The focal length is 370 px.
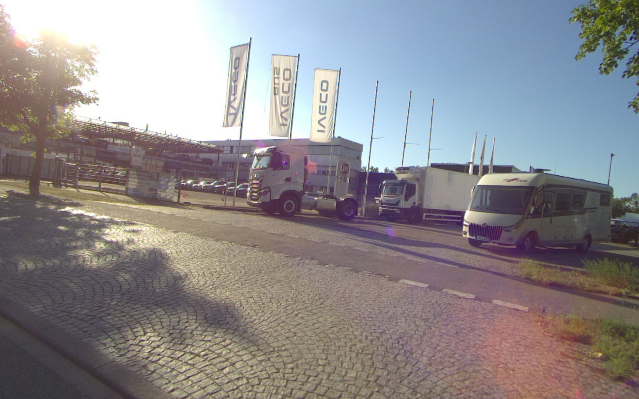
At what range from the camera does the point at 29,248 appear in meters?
6.52

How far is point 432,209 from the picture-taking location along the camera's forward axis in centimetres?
2387

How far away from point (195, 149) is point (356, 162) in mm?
33233

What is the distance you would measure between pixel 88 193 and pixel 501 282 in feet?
73.6

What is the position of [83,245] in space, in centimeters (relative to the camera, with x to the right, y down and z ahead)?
(-443, 84, 702)

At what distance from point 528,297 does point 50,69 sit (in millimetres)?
23329

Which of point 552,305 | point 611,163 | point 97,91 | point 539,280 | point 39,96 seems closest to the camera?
point 552,305

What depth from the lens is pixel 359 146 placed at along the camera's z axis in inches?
2733

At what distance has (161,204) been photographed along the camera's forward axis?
1939cm

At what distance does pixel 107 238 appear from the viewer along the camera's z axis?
8.04 m

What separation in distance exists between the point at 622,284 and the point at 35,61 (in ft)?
81.1

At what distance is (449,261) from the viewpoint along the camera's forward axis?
29.7ft

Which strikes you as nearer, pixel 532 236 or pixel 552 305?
pixel 552 305

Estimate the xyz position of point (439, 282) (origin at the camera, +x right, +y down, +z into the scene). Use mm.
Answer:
(2151, 1429, 6424)

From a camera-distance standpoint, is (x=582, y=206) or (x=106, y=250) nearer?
(x=106, y=250)

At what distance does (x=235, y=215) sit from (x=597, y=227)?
15123 millimetres

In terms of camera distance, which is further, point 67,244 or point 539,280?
point 539,280

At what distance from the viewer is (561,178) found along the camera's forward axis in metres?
12.5

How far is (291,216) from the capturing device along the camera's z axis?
1854 cm

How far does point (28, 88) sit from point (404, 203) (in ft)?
70.4

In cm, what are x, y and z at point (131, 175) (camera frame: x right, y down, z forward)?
(-1103, -137, 2191)

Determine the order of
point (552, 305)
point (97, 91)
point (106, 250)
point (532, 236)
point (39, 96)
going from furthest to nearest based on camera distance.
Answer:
point (97, 91), point (39, 96), point (532, 236), point (106, 250), point (552, 305)

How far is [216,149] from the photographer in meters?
74.8
